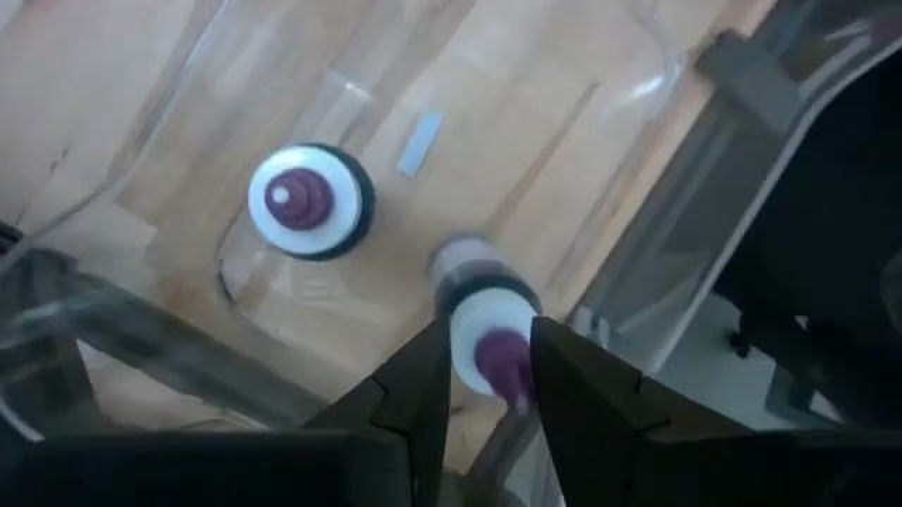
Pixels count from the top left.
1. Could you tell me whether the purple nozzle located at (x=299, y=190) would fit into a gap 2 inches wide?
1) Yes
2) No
1
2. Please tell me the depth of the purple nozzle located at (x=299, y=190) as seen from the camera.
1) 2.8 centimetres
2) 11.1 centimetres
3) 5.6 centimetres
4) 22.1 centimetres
2
